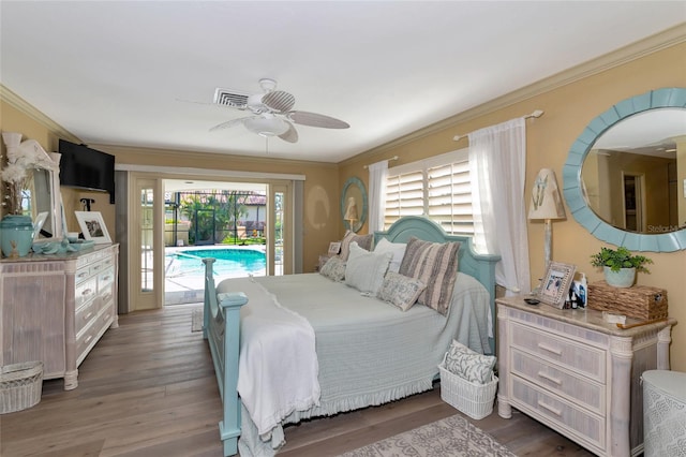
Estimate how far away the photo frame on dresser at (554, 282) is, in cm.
210.0
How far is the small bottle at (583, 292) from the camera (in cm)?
201.6
